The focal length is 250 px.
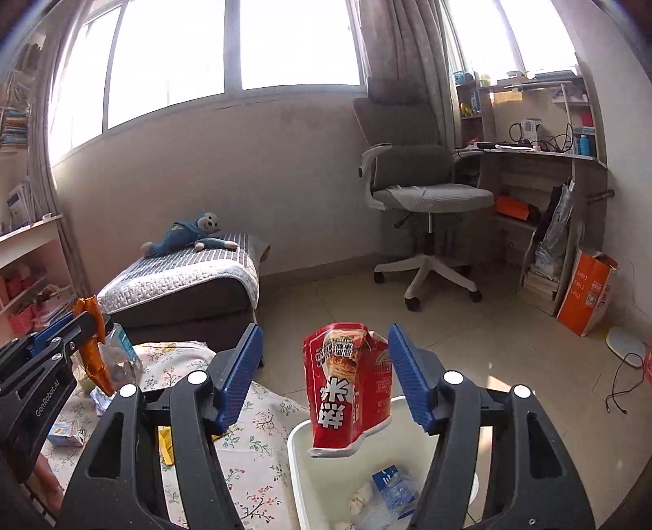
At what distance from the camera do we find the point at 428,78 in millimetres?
1045

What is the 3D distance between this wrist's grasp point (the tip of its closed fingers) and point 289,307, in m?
1.060

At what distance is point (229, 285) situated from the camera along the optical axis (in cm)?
64.7

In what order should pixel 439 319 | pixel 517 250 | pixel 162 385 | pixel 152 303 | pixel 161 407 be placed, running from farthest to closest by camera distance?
1. pixel 517 250
2. pixel 439 319
3. pixel 152 303
4. pixel 162 385
5. pixel 161 407

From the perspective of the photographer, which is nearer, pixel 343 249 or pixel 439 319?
pixel 439 319

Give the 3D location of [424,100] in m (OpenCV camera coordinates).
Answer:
(0.558, -0.946, 1.132)

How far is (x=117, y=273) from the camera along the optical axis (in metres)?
1.058

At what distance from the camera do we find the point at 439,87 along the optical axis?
1.037 m

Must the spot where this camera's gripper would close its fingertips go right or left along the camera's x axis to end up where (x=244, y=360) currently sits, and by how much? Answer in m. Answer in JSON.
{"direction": "left", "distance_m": 0.034}

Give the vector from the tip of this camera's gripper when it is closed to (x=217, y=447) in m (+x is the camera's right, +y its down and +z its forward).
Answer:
(-0.162, 0.231, 0.147)

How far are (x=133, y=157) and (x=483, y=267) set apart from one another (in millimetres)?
2040

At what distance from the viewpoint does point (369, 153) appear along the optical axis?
958 millimetres

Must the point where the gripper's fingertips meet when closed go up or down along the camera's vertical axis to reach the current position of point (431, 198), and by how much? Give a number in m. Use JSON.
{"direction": "up", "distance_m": 0.276}

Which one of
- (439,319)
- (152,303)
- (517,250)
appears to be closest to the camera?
(152,303)

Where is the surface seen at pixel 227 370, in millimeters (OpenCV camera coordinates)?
(-36, 38, 83)

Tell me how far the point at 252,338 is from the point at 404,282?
1.240m

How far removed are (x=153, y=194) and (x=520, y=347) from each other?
173.5 cm

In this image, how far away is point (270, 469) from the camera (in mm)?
249

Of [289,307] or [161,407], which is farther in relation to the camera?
[289,307]

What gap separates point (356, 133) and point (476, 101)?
888mm

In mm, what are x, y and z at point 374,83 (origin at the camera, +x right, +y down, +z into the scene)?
(252, -962, 1053)

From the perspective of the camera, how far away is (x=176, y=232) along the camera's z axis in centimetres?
86.6

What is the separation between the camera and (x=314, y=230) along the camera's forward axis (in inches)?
52.65

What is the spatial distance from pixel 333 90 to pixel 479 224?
1079mm

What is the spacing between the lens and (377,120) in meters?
1.088

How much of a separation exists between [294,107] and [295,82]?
17.1cm

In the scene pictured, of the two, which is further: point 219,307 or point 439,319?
point 439,319
